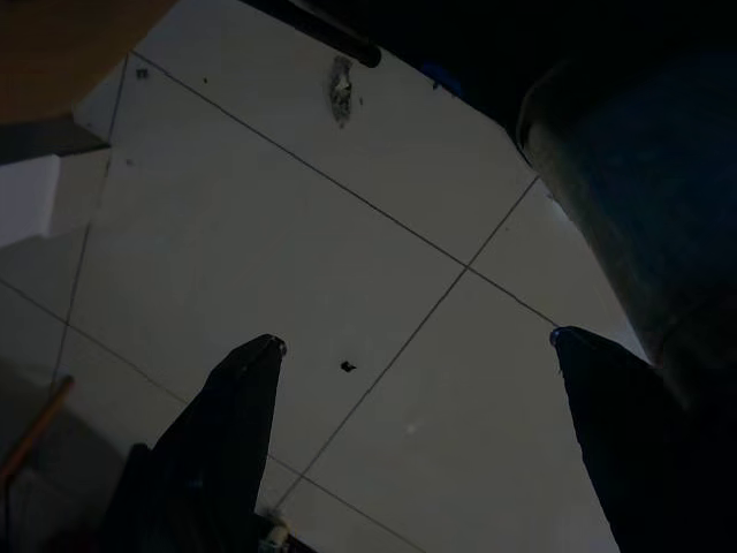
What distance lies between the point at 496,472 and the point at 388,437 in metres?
0.214

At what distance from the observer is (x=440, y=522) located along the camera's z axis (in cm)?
96.3

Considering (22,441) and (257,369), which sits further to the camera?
(22,441)

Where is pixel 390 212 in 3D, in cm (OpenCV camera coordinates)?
(2.9, -9.9, 73.7)

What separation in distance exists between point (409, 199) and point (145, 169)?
469 millimetres

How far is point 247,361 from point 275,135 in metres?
0.702

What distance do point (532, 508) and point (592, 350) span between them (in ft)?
3.107

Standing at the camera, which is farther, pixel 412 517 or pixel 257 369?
pixel 412 517

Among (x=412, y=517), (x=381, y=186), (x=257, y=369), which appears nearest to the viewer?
(x=257, y=369)

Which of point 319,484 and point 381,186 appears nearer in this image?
point 381,186

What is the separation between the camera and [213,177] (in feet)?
2.617

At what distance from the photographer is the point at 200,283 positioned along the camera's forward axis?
867 mm

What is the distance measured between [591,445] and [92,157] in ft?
3.065

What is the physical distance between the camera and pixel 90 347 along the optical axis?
0.975 meters

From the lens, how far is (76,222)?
866mm

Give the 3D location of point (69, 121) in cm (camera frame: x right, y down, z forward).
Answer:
(-54.2, -27.5, 83.4)

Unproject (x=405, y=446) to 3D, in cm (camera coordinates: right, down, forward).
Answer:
(6.4, 32.8, 90.1)

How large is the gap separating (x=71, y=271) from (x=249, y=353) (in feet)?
3.236

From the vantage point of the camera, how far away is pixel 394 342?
82.7 centimetres

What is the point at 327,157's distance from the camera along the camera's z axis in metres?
0.727

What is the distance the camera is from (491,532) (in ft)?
3.101

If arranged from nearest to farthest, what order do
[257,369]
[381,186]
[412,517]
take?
[257,369], [381,186], [412,517]

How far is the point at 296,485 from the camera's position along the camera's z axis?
100.4 centimetres
